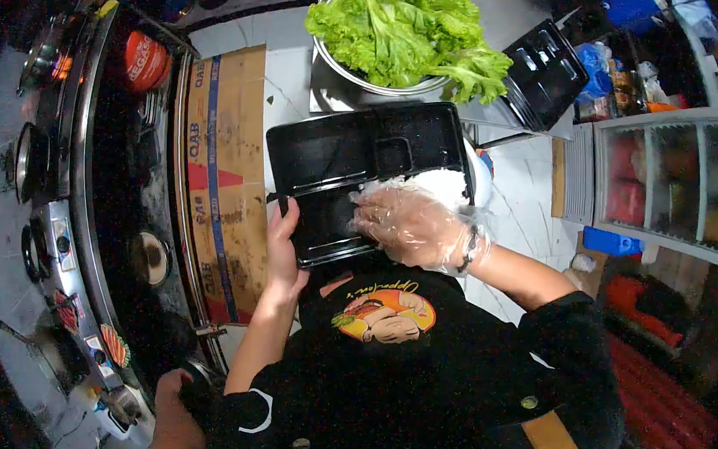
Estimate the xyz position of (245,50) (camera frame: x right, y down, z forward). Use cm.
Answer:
(-61.5, -92.8, 110.0)

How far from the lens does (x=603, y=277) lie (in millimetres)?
1220

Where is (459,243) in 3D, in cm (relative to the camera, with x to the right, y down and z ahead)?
(11.7, 2.2, 29.4)

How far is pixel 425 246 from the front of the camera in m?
0.293

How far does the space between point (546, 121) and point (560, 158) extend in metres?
1.105

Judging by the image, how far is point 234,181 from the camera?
126.0cm

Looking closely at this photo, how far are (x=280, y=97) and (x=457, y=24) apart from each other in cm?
107.4

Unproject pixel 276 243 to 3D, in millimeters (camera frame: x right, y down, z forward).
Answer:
(-99, 23, 310)

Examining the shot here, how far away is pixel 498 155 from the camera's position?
4.055 ft

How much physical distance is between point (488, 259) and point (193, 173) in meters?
1.448

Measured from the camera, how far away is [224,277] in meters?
1.300

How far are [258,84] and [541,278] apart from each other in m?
1.408

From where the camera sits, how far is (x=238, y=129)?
1.221 metres

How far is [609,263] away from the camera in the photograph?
1208 millimetres

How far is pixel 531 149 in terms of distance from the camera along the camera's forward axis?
47.59 inches

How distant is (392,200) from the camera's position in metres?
0.311
